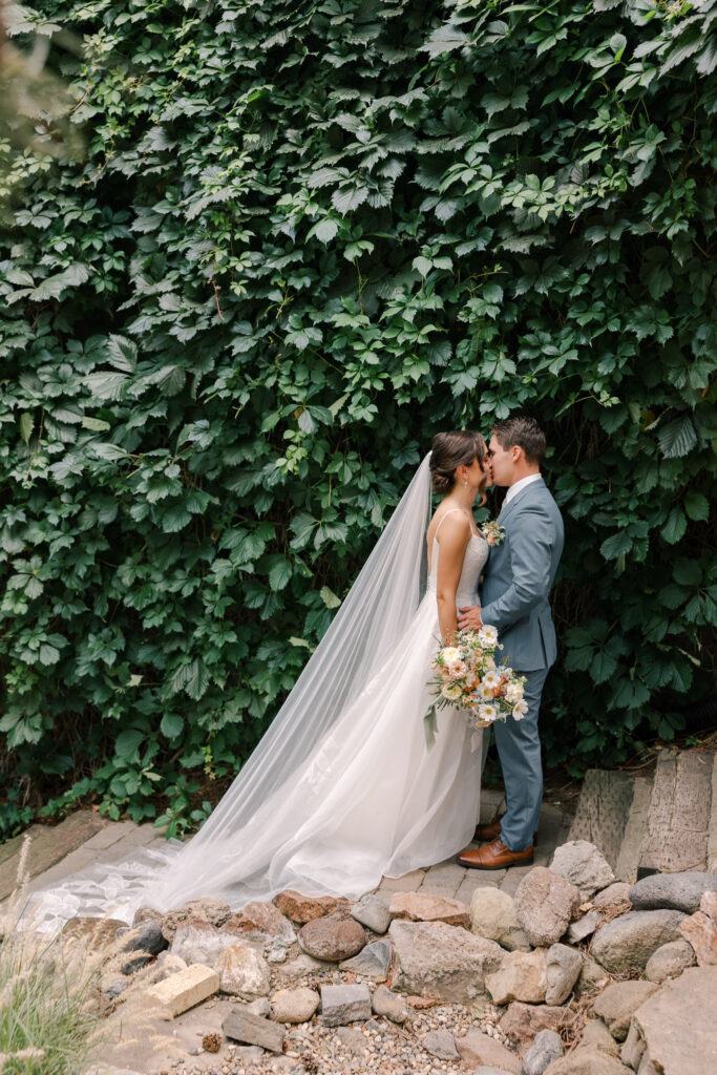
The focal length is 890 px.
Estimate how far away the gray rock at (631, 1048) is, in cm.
228.3
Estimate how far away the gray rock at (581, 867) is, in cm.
305.3
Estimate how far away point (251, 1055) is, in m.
2.620
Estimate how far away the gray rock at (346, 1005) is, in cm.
278.7
